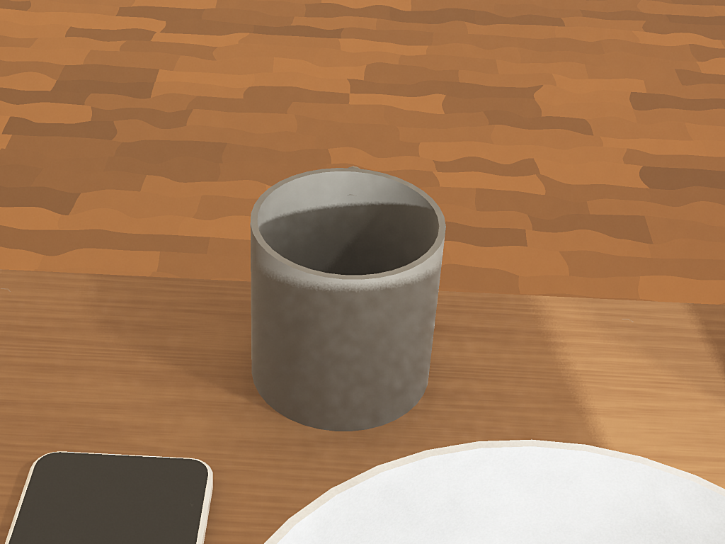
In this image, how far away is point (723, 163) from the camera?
2008 mm

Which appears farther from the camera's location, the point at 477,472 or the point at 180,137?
the point at 180,137

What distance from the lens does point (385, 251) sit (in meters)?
0.569

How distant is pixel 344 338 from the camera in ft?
1.641

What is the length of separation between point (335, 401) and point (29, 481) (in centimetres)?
13.5

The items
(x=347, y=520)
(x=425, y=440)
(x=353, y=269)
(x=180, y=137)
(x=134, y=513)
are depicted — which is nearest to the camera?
(x=347, y=520)

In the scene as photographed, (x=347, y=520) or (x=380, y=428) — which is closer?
(x=347, y=520)

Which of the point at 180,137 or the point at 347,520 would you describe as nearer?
the point at 347,520

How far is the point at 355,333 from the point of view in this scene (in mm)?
498

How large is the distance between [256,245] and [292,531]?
18.5 centimetres

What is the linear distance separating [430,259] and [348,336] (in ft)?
0.158

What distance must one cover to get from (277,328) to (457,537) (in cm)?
15.2

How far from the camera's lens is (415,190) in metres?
0.537

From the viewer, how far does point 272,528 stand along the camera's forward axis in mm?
486

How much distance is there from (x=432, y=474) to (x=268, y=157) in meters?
1.607

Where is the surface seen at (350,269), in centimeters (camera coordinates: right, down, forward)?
(-0.6, -0.1, 58.2)

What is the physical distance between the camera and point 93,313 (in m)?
0.591

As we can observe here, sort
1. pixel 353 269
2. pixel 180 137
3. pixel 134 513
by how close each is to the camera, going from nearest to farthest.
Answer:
pixel 134 513 → pixel 353 269 → pixel 180 137

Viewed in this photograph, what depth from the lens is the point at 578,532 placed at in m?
0.391

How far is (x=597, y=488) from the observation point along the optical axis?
378 millimetres

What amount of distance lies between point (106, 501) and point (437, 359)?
7.06 inches

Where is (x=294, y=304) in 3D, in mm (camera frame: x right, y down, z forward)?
(-29, 14, 496)

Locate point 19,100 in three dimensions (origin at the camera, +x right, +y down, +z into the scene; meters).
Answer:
(-0.605, -0.302, 2.054)
